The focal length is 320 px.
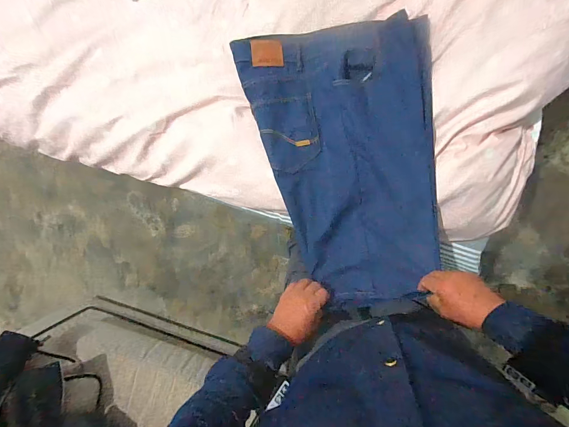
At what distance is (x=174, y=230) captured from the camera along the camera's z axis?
141.6 centimetres

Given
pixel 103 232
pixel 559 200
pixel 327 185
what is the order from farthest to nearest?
pixel 103 232
pixel 559 200
pixel 327 185

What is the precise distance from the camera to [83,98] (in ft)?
2.52

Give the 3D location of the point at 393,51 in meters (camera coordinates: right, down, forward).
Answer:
(0.216, -0.319, 0.613)

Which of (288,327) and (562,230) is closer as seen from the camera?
(288,327)

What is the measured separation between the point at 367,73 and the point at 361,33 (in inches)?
3.16

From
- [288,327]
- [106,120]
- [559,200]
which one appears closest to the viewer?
[288,327]

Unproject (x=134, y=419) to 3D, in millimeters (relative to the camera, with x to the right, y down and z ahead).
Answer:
(-496, 683, 1062)

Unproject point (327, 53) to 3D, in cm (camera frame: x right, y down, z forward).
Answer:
(9.2, -34.1, 66.8)

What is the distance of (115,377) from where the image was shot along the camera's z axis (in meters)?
1.08

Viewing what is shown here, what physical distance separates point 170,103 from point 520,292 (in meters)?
1.43

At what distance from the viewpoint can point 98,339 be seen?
1.11 m

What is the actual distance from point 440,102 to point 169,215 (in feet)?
4.04

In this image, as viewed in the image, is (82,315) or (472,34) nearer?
(472,34)

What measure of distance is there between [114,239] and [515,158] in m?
1.52

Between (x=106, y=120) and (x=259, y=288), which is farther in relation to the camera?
(x=259, y=288)

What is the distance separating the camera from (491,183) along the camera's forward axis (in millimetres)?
634

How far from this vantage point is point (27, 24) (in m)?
0.77

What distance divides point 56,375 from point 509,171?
136.7cm

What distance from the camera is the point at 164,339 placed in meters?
1.19

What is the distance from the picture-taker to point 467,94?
1.976 feet

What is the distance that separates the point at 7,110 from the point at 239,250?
0.89 meters

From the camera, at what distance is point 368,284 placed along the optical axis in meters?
0.64
